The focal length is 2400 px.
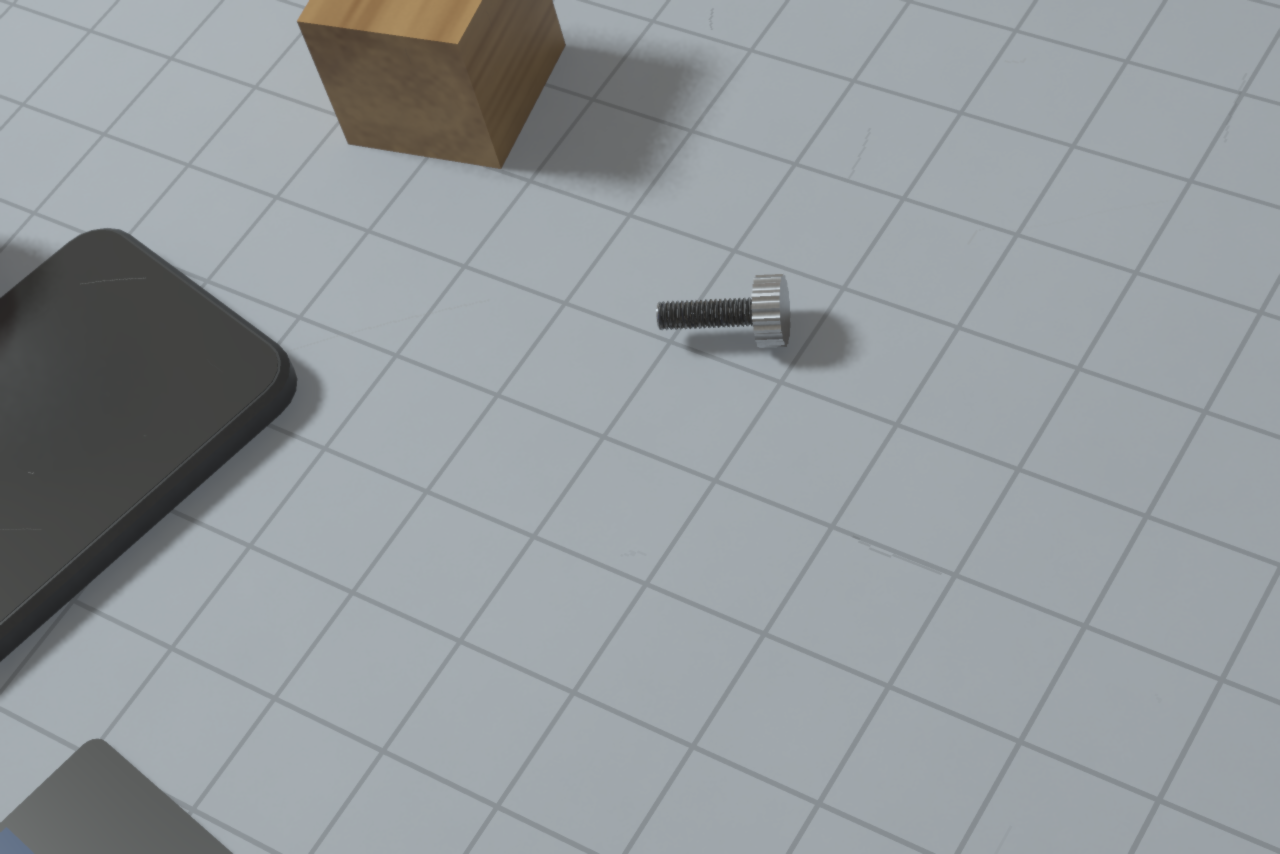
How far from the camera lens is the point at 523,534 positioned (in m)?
0.46

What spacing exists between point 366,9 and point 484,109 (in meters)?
0.03

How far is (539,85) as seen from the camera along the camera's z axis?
1.741ft

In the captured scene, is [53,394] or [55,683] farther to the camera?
[53,394]

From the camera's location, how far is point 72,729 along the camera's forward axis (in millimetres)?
455

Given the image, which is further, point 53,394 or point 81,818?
point 53,394

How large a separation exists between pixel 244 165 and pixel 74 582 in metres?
0.11

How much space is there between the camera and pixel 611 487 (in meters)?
0.46

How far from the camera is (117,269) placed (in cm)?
51.3

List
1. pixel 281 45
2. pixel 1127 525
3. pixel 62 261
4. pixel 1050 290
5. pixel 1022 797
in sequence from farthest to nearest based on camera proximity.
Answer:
pixel 281 45
pixel 62 261
pixel 1050 290
pixel 1127 525
pixel 1022 797

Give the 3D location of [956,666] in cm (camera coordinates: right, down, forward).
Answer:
(5.6, 4.3, 42.6)

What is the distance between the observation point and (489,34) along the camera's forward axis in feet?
1.65

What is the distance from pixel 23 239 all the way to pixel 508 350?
0.12m

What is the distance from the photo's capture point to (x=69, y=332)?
505 millimetres

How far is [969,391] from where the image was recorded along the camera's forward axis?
1.514 ft

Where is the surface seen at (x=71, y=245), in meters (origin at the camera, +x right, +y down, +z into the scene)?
(-0.123, -0.039, 0.520)

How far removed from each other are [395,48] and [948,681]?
0.587 feet

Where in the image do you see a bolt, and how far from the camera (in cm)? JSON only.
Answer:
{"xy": [736, 312], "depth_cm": 47.3}
